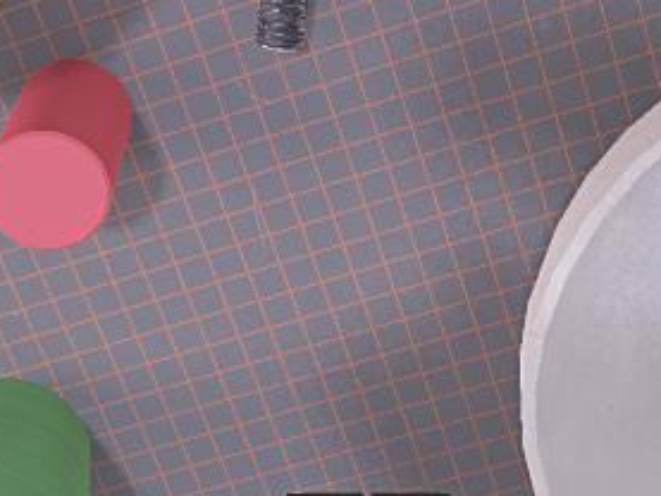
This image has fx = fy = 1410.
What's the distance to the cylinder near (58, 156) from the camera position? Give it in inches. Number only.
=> 12.0
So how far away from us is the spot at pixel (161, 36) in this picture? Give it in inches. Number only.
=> 13.7
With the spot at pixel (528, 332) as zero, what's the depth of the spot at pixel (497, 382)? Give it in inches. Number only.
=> 3.2
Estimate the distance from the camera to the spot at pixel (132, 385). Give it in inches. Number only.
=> 15.4
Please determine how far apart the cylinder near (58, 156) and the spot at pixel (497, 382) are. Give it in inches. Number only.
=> 5.9
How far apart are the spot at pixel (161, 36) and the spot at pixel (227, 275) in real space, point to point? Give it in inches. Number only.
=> 2.7
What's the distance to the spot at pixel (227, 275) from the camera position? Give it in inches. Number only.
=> 14.8
